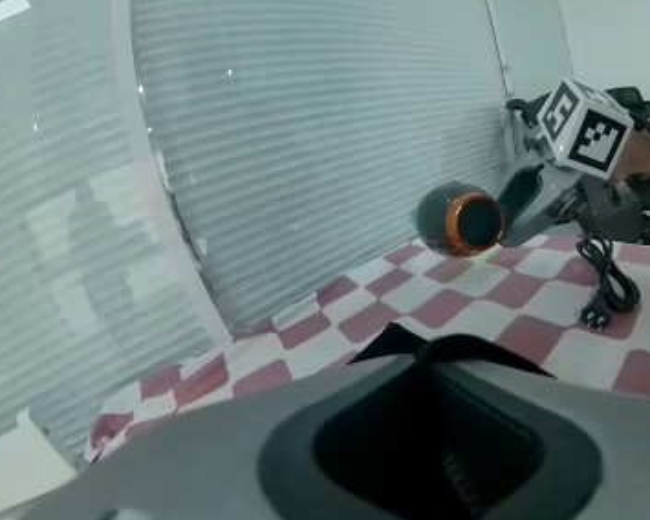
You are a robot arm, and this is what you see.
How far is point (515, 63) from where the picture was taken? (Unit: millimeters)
710 mm or so.

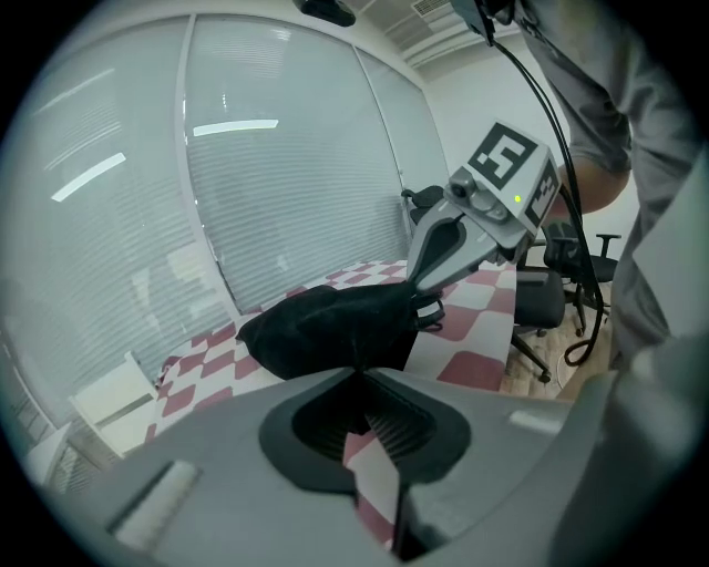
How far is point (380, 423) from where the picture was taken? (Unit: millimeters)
87 mm or so.

